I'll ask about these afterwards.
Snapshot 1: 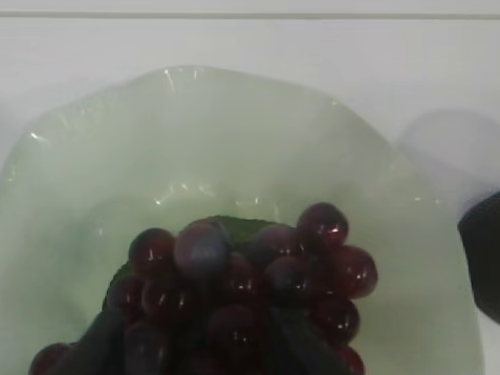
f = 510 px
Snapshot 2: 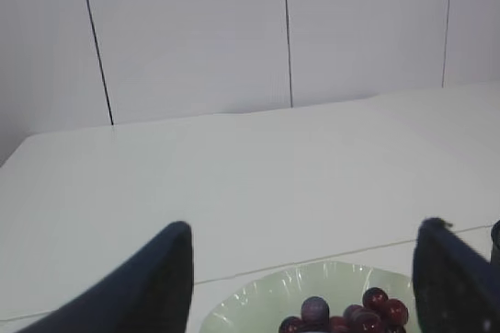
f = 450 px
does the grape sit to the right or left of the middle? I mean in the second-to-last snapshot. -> Left
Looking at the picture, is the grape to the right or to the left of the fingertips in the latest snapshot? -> Right
